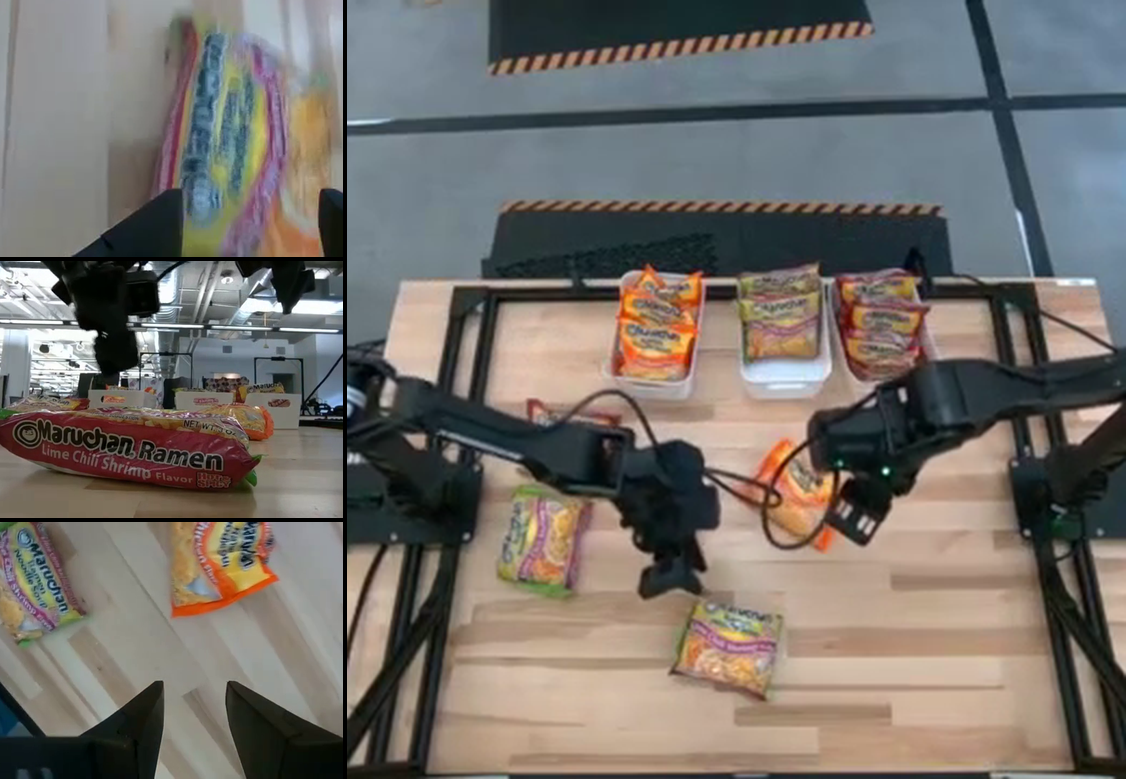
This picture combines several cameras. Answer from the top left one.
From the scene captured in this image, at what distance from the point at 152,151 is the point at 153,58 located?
0.05m

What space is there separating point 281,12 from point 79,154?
178 millimetres

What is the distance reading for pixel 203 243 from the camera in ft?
0.58

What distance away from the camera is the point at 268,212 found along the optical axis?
194 mm

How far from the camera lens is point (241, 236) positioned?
0.18m

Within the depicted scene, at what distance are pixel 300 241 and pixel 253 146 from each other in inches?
2.30

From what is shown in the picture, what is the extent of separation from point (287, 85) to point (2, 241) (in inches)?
6.34

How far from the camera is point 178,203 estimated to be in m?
0.10

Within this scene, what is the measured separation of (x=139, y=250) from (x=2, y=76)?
5.19 inches

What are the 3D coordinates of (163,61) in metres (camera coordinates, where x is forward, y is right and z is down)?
(0.219, -0.004, -0.037)

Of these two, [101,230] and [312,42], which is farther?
[312,42]

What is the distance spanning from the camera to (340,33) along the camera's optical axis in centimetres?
31.1

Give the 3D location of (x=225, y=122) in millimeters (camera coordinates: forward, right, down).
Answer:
(191, 27, -3)

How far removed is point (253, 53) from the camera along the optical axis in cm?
21.5

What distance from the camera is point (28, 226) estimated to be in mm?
170

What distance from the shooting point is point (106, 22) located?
20.6cm

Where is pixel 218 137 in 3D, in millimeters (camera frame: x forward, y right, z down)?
(187, 22, 4)

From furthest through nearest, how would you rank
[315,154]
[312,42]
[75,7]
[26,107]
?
[312,42]
[315,154]
[75,7]
[26,107]

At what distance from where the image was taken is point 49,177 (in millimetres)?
178

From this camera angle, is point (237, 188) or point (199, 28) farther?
point (199, 28)

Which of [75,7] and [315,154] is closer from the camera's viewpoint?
[75,7]

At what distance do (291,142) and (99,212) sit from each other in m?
0.10

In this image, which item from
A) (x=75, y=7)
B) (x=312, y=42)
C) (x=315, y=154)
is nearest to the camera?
(x=75, y=7)
